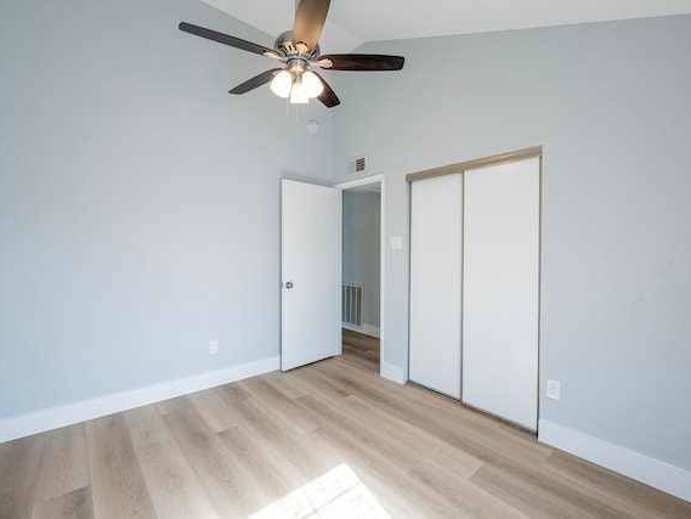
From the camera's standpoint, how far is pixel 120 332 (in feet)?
8.26

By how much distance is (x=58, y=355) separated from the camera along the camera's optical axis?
2.27m

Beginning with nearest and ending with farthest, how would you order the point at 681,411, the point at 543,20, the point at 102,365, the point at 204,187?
the point at 681,411, the point at 543,20, the point at 102,365, the point at 204,187

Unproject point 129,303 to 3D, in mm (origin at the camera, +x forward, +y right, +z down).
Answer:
(2548, -1737, 350)

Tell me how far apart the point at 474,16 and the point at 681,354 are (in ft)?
7.89

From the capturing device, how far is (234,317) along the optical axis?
310 cm

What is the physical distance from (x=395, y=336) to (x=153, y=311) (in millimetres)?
2185

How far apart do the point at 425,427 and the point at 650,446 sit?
1.25 meters

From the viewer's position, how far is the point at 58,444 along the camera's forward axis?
6.85 ft

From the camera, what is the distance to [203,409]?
258cm

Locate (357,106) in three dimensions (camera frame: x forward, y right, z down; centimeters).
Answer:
(346, 13, -167)

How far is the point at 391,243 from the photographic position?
317cm

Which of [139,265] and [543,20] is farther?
[139,265]

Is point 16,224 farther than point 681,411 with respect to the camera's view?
Yes

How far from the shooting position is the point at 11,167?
82.6 inches

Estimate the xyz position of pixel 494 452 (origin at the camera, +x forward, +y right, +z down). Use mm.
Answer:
(2024, 951, 1229)

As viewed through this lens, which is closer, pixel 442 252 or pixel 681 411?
pixel 681 411

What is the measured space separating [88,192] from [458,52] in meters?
3.06

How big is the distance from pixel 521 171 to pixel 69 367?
11.7 feet

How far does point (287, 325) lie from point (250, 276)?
0.63m

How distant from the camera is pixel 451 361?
2762mm

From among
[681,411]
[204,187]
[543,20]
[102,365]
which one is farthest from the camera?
[204,187]

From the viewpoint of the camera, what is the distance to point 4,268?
6.86 feet
